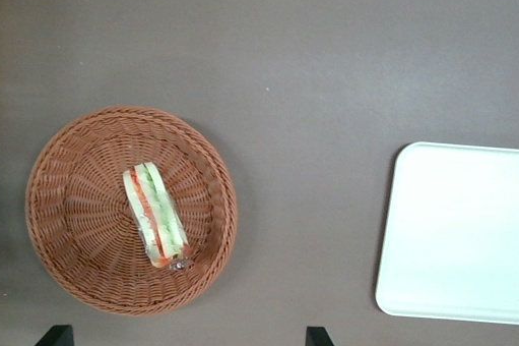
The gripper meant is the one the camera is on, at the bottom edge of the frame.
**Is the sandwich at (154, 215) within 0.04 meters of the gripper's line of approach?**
No

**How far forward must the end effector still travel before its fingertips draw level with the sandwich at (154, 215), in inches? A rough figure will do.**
13

